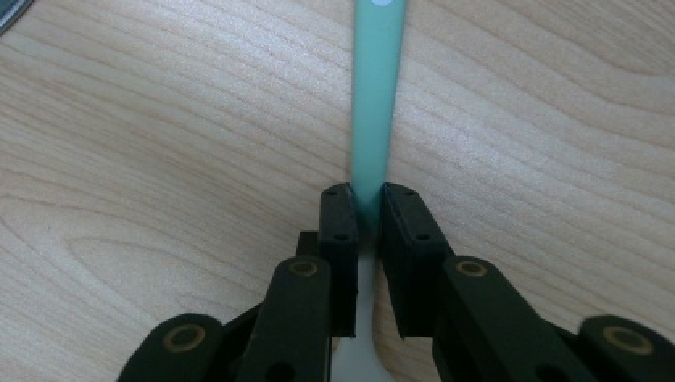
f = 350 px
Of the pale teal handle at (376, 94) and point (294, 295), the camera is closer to point (294, 295).
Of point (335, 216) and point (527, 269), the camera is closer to point (335, 216).
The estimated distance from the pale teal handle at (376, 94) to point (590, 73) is 7 centimeters.
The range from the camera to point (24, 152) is 11 centimeters.
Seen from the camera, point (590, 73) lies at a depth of 10 centimeters.
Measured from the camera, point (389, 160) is 10 centimeters away.
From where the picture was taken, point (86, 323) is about 12 centimeters away.
